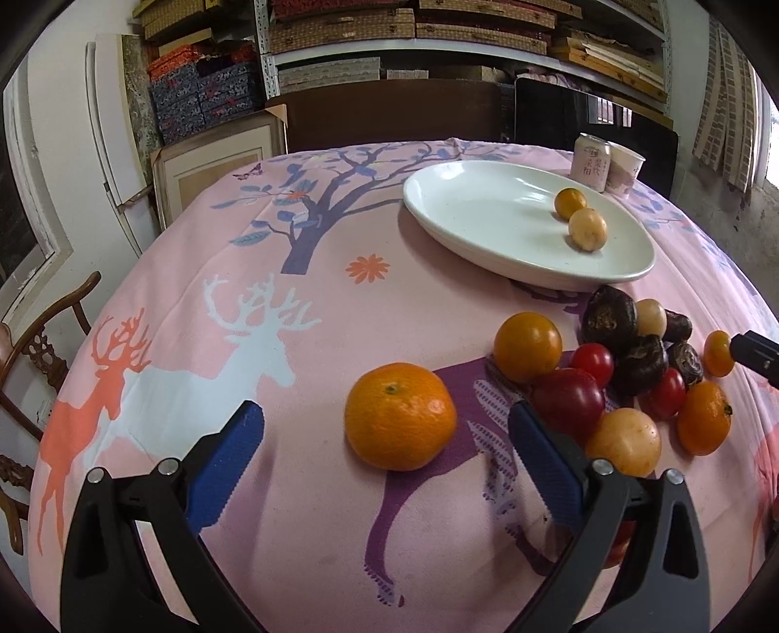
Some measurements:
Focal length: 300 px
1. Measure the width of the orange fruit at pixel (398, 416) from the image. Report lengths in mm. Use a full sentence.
The estimated width of the orange fruit at pixel (398, 416) is 45 millimeters.
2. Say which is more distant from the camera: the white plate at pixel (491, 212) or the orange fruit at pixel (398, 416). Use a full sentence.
Out of the white plate at pixel (491, 212) and the orange fruit at pixel (398, 416), the one further from the camera is the white plate.
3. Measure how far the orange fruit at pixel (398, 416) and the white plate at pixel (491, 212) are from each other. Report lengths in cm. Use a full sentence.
The orange fruit at pixel (398, 416) and the white plate at pixel (491, 212) sit about 24.9 centimeters from each other.
